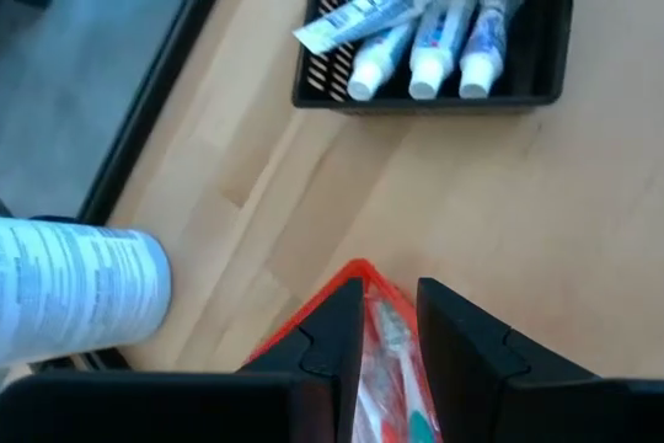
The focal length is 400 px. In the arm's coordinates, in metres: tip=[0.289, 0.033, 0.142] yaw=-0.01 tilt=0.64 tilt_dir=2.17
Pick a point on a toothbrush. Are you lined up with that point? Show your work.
Toothbrush: at (395, 332)
Going straight down, the gripper lands at: (466, 292)
Offset right in the image ≈ -0.033 m
Offset up in the image ≈ -0.022 m
Image right, in the arm's axes = (cos(yaw), sin(yaw)) = (cos(-0.01), sin(-0.01)) = (1.000, -0.010)
Image up, in the arm's axes = (-sin(yaw), cos(yaw)) = (0.010, 1.000)
Move = offset right × image right + offset up × image up = -0.033 × (1.000, -0.010) + (-0.022) × (0.010, 1.000) = (-0.033, -0.022) m
Target = tip + move = (0.289, 0.033) + (-0.033, -0.022) = (0.256, 0.011) m
Length of the move = √((-0.033)² + (-0.022)²) = 0.040 m
Lined up (within 0.02 m)? 0.040 ≥ 0.02, so no
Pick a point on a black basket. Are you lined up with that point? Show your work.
Black basket: at (529, 85)
Going straight down, the gripper lands at: (466, 292)
Offset right in the image ≈ 0.045 m
Offset up in the image ≈ 0.123 m
Image right, in the arm's axes = (cos(yaw), sin(yaw)) = (cos(-0.01), sin(-0.01)) = (1.000, -0.010)
Image up, in the arm's axes = (-sin(yaw), cos(yaw)) = (0.010, 1.000)
Move = offset right × image right + offset up × image up = 0.045 × (1.000, -0.010) + 0.123 × (0.010, 1.000) = (0.046, 0.123) m
Target = tip + move = (0.289, 0.033) + (0.046, 0.123) = (0.335, 0.156) m
Length of the move = √(0.046² + 0.123²) = 0.131 m
Lined up (within 0.02 m)? 0.131 ≥ 0.02, so no
